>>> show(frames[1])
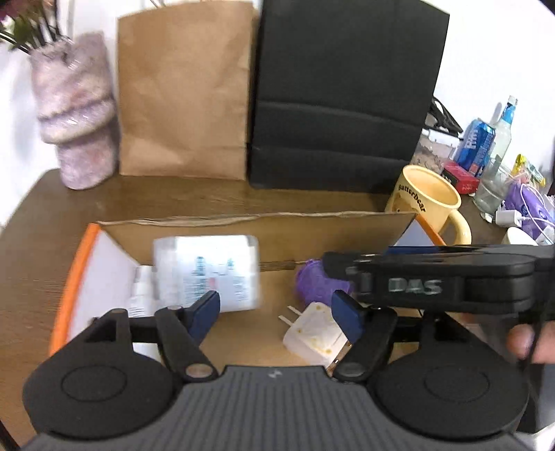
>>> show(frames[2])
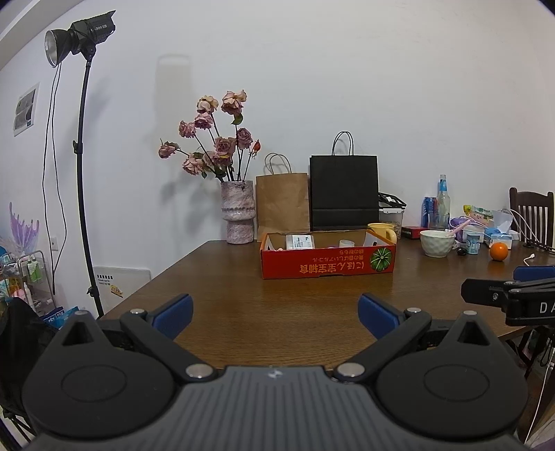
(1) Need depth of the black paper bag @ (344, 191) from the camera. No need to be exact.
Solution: approximately 932 millimeters
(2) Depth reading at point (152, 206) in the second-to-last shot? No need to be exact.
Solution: approximately 324 millimeters
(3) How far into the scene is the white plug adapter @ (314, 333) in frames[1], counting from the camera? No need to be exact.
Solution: approximately 187 millimeters
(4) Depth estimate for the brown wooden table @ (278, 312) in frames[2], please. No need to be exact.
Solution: approximately 442 millimeters
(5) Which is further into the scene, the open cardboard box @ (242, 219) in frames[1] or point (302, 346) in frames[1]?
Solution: the open cardboard box @ (242, 219) in frames[1]
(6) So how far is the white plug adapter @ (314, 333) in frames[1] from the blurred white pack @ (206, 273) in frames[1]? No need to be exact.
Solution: approximately 96 millimeters
